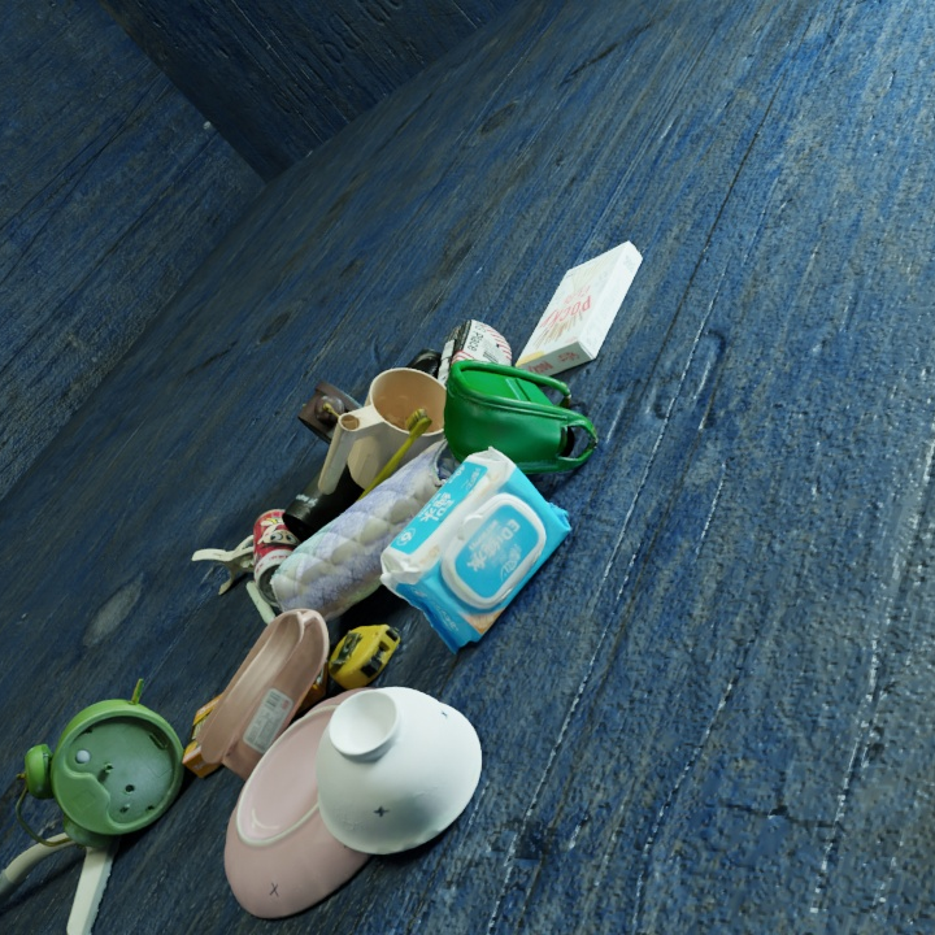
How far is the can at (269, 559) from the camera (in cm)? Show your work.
Edges: (283, 510), (258, 592)
True span ≈ 8.9 cm
Span in pixels = √((283 - 258)² + (592 - 510)²) = 86 px
Focal length ≈ 1190 px
Depth = focal length × true span / span in pixels = 1190 × 8.9 / 86 = 123.2 cm
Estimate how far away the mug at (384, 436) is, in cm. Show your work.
Edges: (317, 478), (445, 398)
True span ≈ 14.4 cm
Span in pixels = √((445 - 317)² + (478 - 398)²) = 151 px
Depth = focal length × true span / span in pixels = 1190 × 14.4 / 151 = 113.5 cm
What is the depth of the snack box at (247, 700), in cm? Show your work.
Edges: (323, 621), (198, 776)
True span ≈ 17.8 cm
Span in pixels = √((323 - 198)² + (776 - 621)²) = 199 px
Depth = focal length × true span / span in pixels = 1190 × 17.8 / 199 = 106.4 cm
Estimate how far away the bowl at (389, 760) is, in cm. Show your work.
Edges: (398, 686), (398, 852)
True span ≈ 11.0 cm
Span in pixels = 852 - 686 = 166 px
Depth = focal length × true span / span in pixels = 1190 × 11.0 / 166 = 78.9 cm
